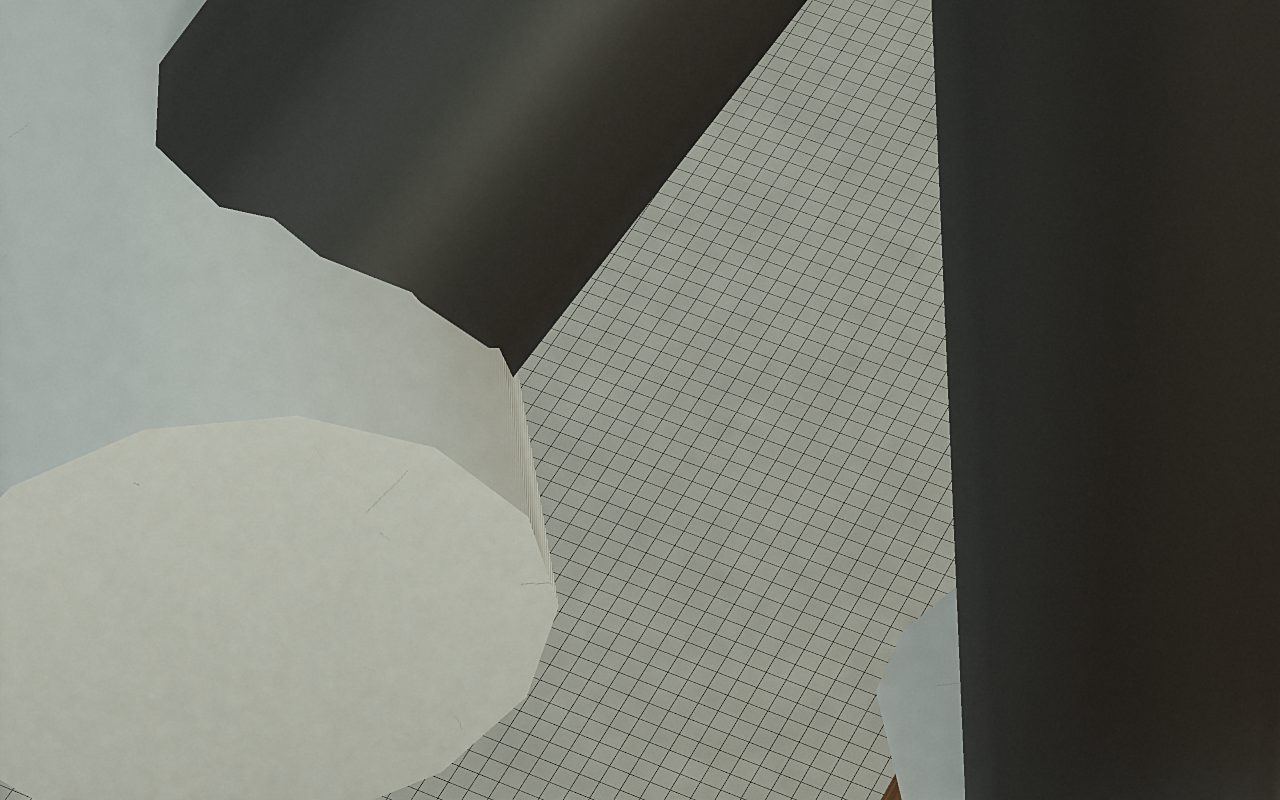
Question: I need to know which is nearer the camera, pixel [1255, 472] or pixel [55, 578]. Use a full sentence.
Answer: In this photo, of pixel [1255, 472] and pixel [55, 578], the one closer to the camera is pixel [55, 578].

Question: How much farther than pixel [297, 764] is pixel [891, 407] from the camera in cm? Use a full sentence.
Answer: The offset in depth of pixel [891, 407] relative to pixel [297, 764] is 140.7 cm.

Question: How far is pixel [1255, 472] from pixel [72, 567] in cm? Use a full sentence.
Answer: From pixel [1255, 472] to pixel [72, 567] it is 27.5 cm.

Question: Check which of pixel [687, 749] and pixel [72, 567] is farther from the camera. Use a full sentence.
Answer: When pixel [687, 749] and pixel [72, 567] are compared by camera distance, the farther is pixel [687, 749].

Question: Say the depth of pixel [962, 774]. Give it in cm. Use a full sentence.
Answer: Along the camera's viewing axis, pixel [962, 774] is 89.5 cm out.

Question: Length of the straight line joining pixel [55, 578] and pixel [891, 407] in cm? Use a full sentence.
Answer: The estimated distance from pixel [891, 407] to pixel [55, 578] is 146.3 cm.

